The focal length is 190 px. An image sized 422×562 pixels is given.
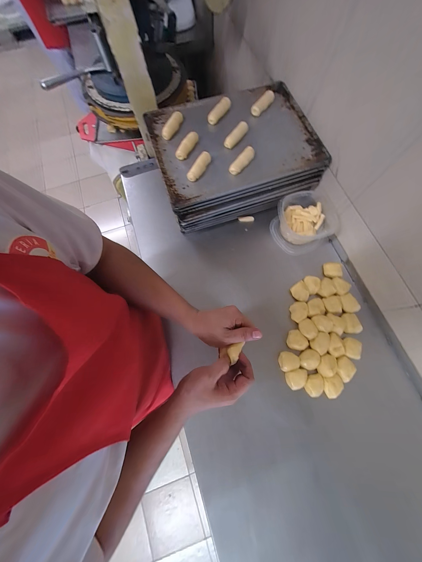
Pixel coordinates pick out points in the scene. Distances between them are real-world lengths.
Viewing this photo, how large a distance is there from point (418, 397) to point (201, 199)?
781 millimetres

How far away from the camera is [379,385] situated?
53.4cm

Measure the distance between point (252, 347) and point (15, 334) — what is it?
20.60 inches

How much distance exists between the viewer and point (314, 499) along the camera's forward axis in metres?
0.440

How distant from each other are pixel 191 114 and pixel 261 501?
1.062 m

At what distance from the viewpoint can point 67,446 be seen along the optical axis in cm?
16.8

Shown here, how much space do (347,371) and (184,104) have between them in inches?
35.31

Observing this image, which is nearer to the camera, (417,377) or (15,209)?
(15,209)

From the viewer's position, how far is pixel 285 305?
0.594m

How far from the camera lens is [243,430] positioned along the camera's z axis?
18.68 inches

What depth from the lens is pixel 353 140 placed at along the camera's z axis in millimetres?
515

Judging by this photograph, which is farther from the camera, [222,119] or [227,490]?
[222,119]

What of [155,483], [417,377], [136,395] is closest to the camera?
[136,395]

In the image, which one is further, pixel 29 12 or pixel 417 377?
pixel 29 12

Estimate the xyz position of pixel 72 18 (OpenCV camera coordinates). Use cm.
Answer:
(-82.5, -156.3, 114.2)

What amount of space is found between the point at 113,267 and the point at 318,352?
0.546 m

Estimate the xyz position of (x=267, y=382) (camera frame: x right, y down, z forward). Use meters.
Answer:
(0.154, 0.278, 0.524)

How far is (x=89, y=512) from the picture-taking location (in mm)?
189

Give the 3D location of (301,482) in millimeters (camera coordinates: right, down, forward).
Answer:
(209, 467, 444)

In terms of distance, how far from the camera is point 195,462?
453 mm

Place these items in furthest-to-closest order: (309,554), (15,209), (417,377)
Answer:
(417,377)
(309,554)
(15,209)

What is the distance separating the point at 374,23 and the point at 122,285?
2.427ft

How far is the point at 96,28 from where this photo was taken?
589mm
